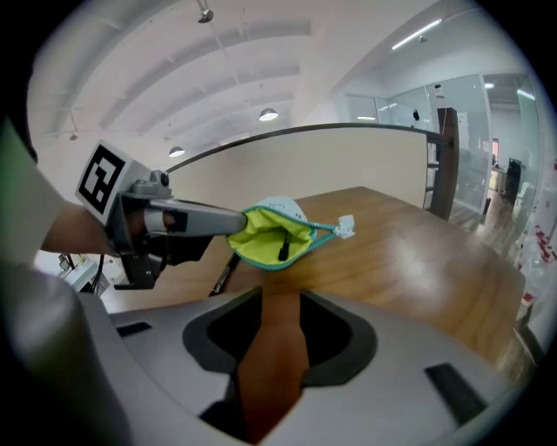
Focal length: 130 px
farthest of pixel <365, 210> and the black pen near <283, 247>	pixel <365, 210>
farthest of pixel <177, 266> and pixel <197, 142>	pixel <197, 142>
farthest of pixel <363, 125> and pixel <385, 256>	pixel <363, 125>
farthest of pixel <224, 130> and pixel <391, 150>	pixel <224, 130>
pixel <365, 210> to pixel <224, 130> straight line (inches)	192
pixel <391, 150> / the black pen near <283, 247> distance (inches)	28
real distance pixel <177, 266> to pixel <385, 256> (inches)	17
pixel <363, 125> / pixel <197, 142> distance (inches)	196
